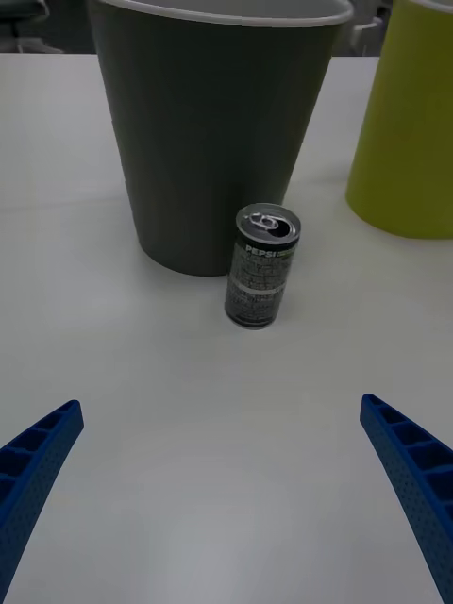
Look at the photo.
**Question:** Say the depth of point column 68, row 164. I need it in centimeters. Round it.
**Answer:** Approximately 53 centimeters.

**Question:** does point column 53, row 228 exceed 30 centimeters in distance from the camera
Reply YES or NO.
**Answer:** YES.

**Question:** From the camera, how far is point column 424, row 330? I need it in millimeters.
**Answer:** Around 368 millimeters.

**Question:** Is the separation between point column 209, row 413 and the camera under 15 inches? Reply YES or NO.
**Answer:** YES.

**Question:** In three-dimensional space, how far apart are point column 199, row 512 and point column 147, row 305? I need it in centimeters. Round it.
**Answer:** Roughly 19 centimeters in a straight line.

